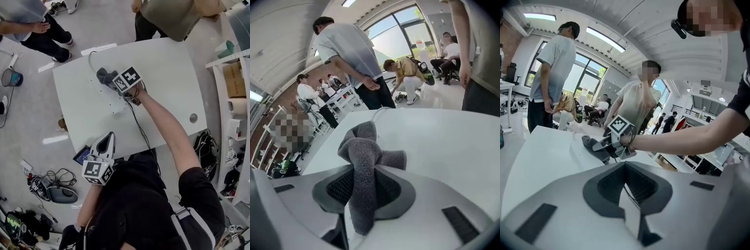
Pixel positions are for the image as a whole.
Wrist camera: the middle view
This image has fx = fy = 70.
Seen from the camera, the surface at (x=327, y=144) lies at a depth of 0.29 m.
The segment joining the surface at (x=313, y=68) and the cloth located at (x=365, y=157) has a length of 4.45 m.
Measured in 3D, the distance from the surface at (x=310, y=83) to the surface at (x=410, y=103) is 4.04 m.
The distance between the lens and the cloth located at (x=365, y=157) is 0.09 m.
From the camera's viewpoint, the closer of the surface at (x=410, y=103) and the surface at (x=350, y=152) is the surface at (x=350, y=152).
Seen from the camera, the surface at (x=306, y=137) lies at a depth of 2.30 m.
